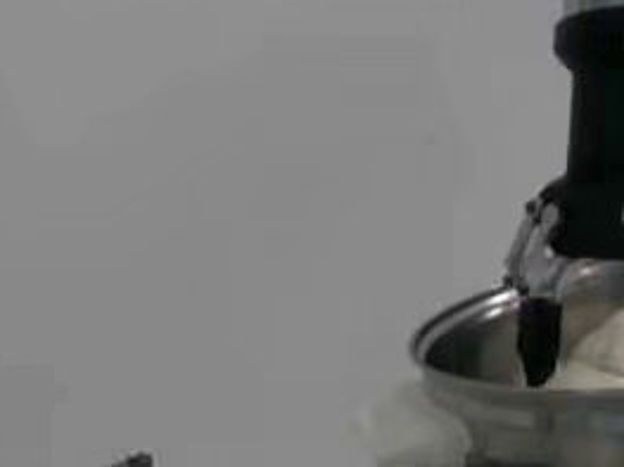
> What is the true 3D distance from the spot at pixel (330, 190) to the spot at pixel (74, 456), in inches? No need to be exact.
13 in.
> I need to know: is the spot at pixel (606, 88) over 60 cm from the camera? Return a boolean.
False
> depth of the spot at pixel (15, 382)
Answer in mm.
680 mm.
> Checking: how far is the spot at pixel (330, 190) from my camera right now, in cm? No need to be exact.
69 cm.
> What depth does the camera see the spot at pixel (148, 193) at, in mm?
676 mm.
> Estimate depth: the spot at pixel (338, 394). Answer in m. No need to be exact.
0.71 m.
